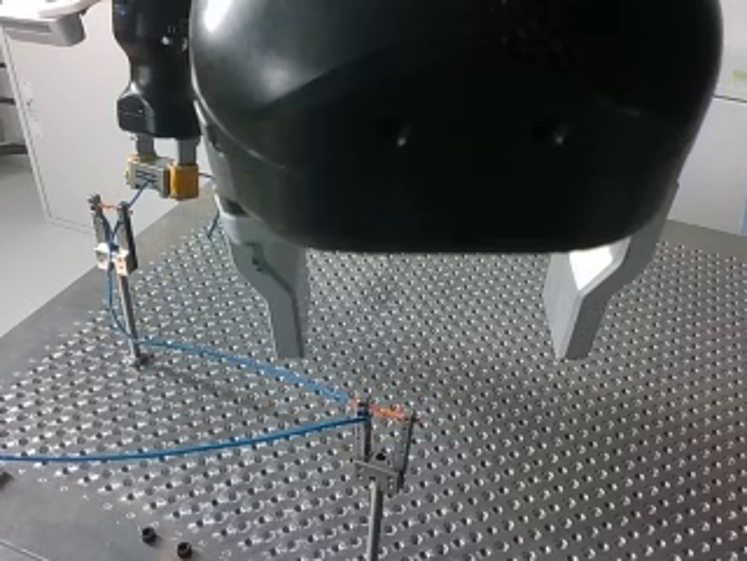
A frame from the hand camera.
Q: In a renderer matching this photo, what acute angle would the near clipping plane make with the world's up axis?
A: 35 deg
